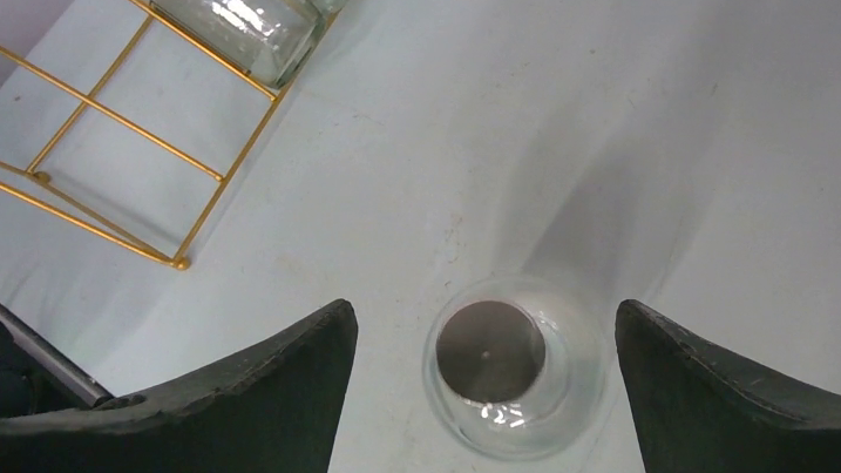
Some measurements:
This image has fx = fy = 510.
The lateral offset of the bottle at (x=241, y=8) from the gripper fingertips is 0.197 m to the left.
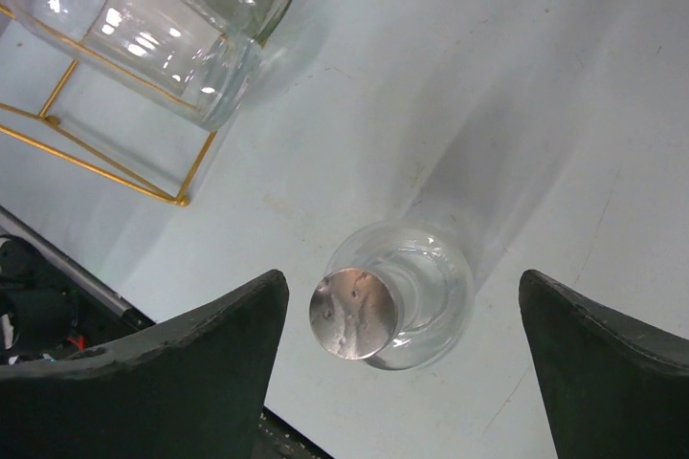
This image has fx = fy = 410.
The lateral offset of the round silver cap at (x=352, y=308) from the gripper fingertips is 0.017 m to the left.
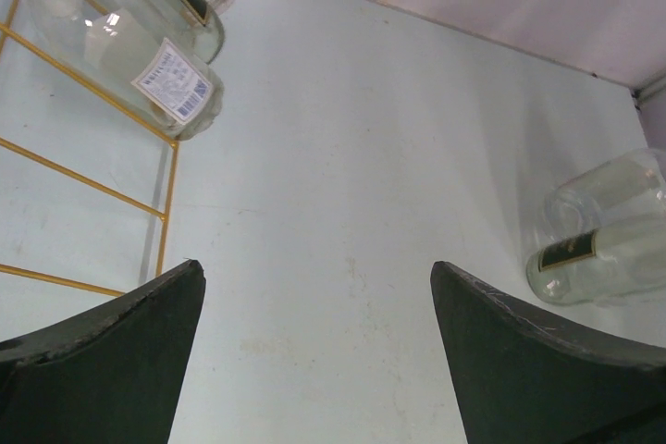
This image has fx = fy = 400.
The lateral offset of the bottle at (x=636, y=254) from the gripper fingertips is 0.334 m to the right.
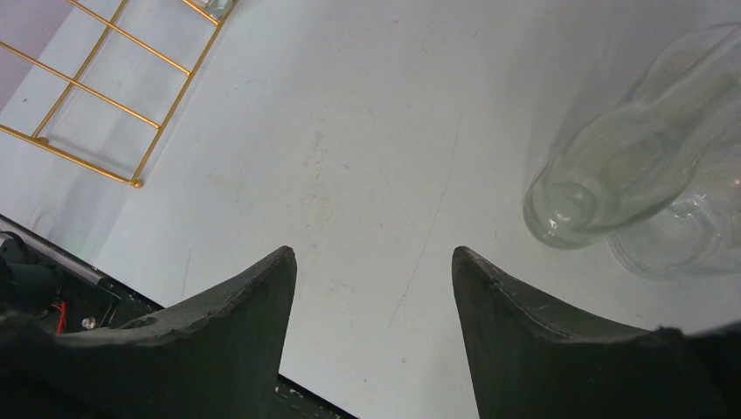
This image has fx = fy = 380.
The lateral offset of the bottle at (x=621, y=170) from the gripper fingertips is 0.160 m to the right.
